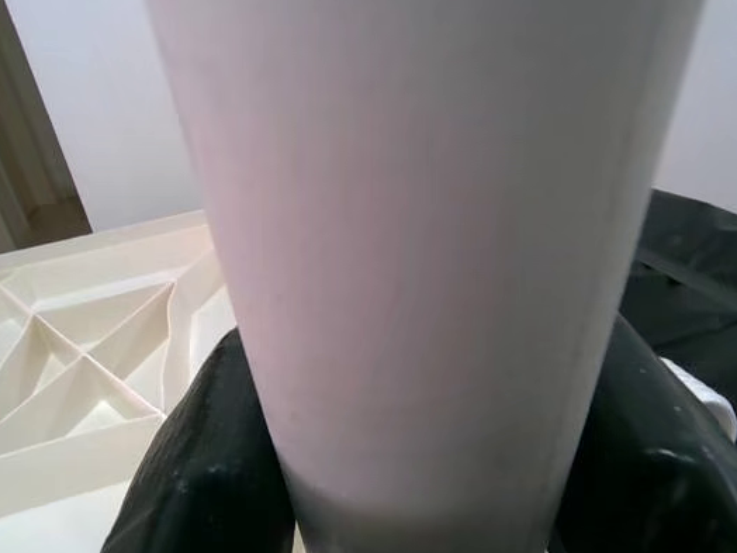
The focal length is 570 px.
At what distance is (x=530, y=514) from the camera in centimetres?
6.2

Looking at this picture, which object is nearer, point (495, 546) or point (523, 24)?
point (523, 24)

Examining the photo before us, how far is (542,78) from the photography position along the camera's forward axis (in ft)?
0.145

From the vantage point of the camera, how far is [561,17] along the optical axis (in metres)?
0.042

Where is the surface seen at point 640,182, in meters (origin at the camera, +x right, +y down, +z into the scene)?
(0.026, -0.009, 0.055)

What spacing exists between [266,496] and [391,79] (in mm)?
43

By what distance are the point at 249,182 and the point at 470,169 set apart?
0.020 m

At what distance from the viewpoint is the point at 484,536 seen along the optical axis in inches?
2.40

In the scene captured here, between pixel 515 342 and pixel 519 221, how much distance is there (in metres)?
0.012

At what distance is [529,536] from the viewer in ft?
0.210

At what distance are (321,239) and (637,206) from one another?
32 millimetres

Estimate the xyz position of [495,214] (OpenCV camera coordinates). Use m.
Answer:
(0.011, -0.005, 0.050)

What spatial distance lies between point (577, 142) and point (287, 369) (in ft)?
0.108

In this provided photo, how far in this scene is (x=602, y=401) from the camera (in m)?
0.061

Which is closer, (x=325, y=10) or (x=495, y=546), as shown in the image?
(x=325, y=10)

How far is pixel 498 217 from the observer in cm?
5.0

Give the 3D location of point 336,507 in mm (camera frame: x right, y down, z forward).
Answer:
(-3, 24, 61)

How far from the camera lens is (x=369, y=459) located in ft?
0.181

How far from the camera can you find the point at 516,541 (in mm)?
63
